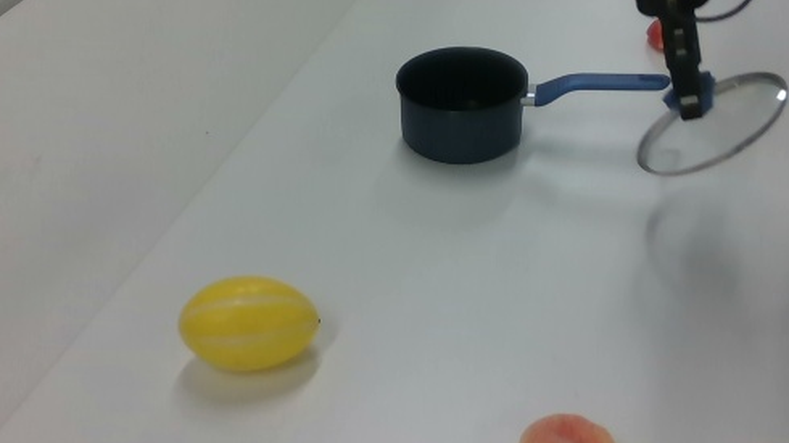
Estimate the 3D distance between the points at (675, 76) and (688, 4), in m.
0.071
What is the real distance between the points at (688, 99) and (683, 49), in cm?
7.7
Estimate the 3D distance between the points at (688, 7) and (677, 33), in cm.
2.9
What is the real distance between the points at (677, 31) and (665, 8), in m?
0.028
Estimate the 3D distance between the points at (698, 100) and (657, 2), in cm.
12.3
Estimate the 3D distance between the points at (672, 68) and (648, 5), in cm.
6.7
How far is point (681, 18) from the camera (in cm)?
96.9
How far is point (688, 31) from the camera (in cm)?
97.4
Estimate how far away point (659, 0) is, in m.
0.964
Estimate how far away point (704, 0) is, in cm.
96.6
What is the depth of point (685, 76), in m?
0.977
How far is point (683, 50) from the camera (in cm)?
96.0
